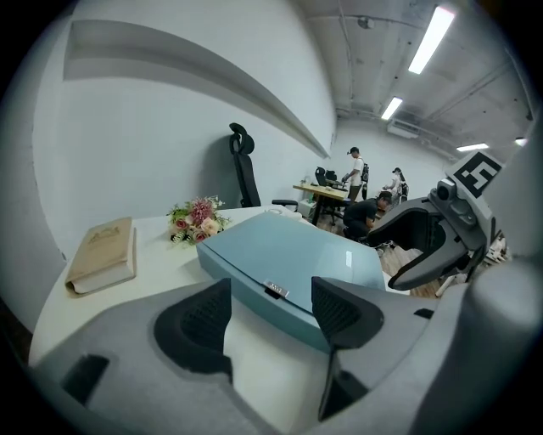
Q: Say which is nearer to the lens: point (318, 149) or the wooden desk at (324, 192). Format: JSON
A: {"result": "wooden desk at (324, 192)"}
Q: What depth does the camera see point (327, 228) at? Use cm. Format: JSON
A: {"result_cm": 229.0}
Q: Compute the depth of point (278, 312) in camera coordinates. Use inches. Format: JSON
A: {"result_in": 5.3}
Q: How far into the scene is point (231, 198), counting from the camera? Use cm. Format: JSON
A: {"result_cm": 100.3}
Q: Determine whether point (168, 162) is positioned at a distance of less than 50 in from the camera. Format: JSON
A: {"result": true}
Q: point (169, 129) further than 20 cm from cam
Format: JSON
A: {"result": true}
